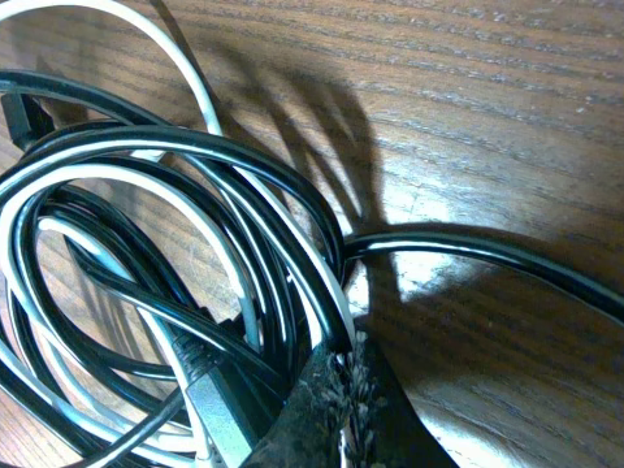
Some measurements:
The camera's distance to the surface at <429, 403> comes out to 8.8 cm.
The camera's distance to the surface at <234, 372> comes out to 9.3 cm.
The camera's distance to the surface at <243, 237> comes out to 9.6 cm.
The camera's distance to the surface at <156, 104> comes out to 12.0 cm.
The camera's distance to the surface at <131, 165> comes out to 9.9 cm.
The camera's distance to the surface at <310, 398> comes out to 6.8 cm.
